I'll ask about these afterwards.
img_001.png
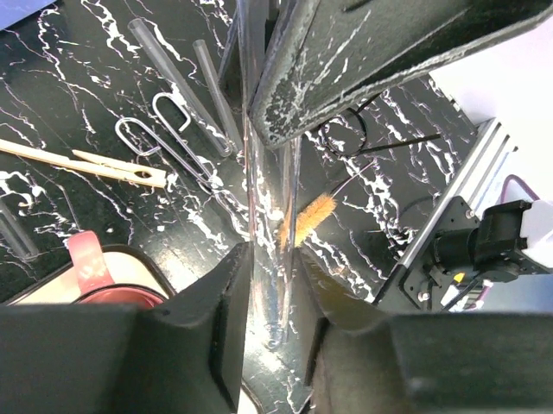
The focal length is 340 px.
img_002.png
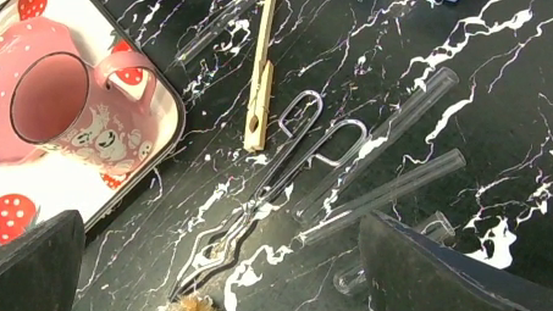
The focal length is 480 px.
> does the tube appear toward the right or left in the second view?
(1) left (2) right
(2) right
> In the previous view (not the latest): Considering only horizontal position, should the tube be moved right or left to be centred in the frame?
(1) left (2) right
(2) right
